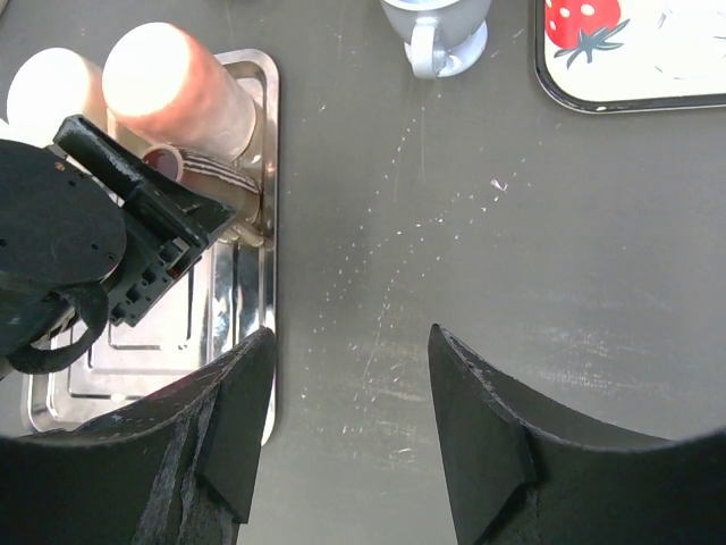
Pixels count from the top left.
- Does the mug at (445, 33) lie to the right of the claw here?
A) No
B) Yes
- B)
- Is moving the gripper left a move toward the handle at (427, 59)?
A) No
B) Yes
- A)
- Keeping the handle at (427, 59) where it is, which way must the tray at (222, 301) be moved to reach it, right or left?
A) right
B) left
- A)
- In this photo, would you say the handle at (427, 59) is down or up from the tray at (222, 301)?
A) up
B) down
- A)
